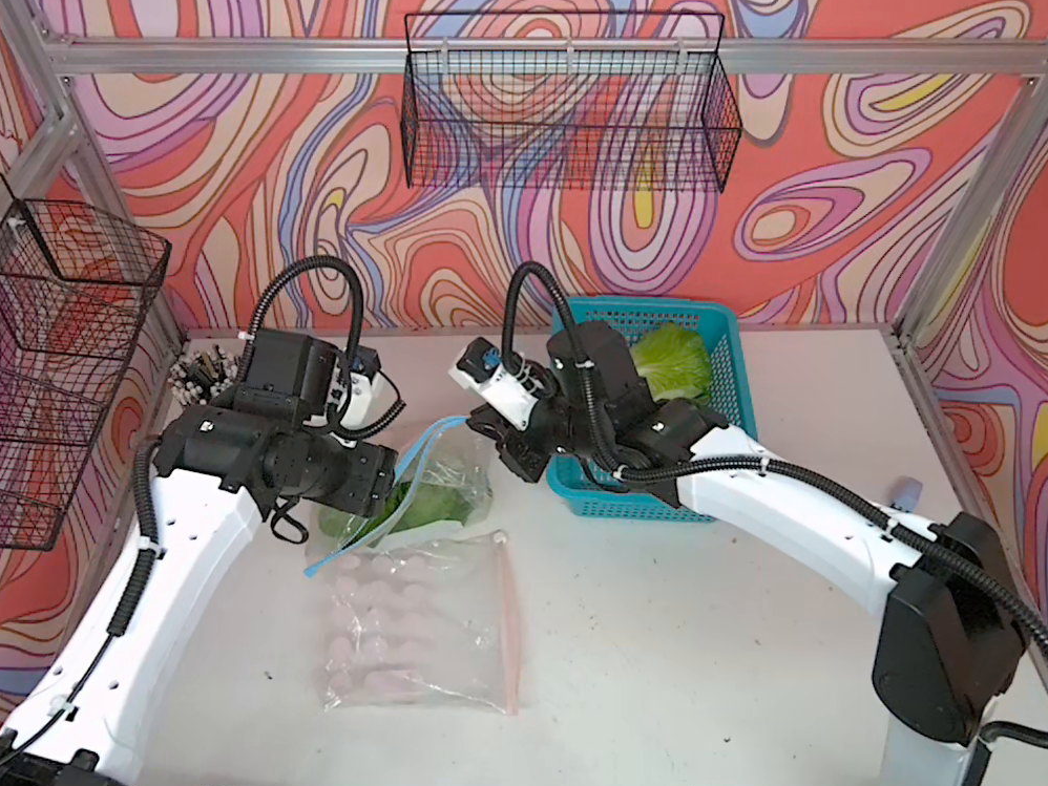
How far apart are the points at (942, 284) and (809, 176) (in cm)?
30.2
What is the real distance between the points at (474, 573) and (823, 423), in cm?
55.8
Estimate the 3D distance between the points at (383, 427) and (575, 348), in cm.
17.8
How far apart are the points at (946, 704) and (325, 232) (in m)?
0.94
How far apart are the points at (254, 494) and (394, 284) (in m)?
0.73
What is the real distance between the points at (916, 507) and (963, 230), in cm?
41.3
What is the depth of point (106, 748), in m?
0.40
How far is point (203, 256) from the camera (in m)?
1.15
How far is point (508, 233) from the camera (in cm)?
113.9
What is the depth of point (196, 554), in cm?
46.9
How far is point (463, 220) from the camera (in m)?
1.11
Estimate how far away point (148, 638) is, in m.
0.44
